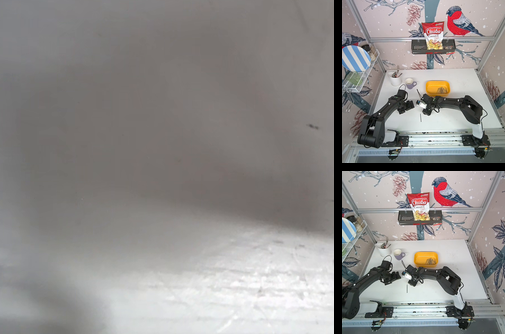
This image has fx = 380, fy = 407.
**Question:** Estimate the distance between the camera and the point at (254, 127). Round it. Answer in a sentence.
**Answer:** The point at (254, 127) appears at a camera distance of 10 centimeters.

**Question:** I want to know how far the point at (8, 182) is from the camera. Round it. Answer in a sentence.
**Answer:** From the lens, the point at (8, 182) is about 11 centimeters away.

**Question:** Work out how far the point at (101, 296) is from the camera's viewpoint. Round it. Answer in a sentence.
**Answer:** Relative to the camera, the point at (101, 296) sits at a depth of 11 centimeters.

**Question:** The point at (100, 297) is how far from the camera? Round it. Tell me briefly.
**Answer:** The camera depth at the point at (100, 297) is 11 centimeters.

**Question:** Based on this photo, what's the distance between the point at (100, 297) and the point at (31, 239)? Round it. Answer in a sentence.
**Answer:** distance from the point at (100, 297) to the point at (31, 239) is roughly 2 centimeters

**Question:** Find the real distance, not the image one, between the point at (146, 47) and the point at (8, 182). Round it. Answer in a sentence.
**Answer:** Between the point at (146, 47) and the point at (8, 182), the distance is 4 centimeters.

